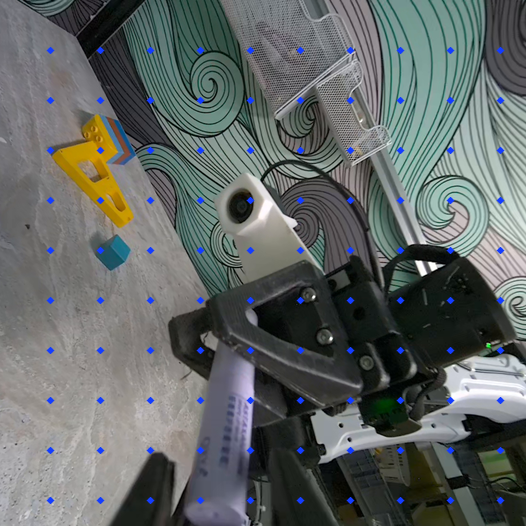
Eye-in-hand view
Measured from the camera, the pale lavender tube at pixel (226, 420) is 9.6 cm away.
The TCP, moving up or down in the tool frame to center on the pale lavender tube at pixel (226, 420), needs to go 1.1 cm up.
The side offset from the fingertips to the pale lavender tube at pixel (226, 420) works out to 0.2 cm right.
